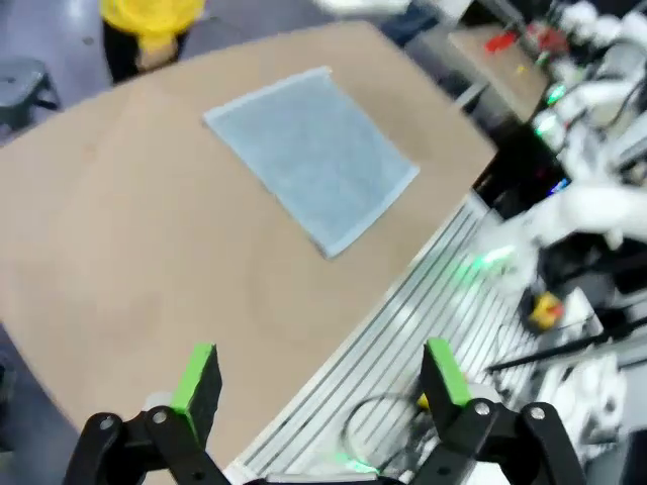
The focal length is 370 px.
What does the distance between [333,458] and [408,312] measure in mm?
356

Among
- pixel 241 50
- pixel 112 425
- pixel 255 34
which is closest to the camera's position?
pixel 112 425

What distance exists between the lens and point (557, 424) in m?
0.081

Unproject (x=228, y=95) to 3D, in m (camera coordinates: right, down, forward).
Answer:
(-0.178, -0.291, 0.643)

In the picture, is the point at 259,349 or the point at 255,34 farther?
the point at 255,34

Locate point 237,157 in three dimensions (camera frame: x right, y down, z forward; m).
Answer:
(-0.144, -0.154, 0.596)

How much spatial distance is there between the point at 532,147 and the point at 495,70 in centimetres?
50.2

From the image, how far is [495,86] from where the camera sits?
1.705 meters

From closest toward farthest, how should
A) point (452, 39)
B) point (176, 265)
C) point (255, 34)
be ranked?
point (176, 265) → point (452, 39) → point (255, 34)

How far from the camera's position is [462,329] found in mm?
841

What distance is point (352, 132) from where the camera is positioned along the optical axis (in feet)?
2.442

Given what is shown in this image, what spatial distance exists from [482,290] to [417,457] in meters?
0.491

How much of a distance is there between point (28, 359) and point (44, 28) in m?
2.142

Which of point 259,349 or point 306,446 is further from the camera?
point 306,446

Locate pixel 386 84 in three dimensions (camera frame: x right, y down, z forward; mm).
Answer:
(169, -432, 892)

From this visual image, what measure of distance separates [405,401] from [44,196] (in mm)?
749

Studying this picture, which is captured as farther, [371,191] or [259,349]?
[371,191]

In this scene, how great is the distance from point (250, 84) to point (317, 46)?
0.901 feet

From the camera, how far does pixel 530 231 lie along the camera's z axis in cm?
84.7

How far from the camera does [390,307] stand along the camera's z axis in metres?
0.774

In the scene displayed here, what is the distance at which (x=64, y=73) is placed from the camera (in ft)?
4.503

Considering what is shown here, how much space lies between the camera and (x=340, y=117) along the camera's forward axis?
0.749 metres

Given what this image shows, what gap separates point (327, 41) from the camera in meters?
0.868
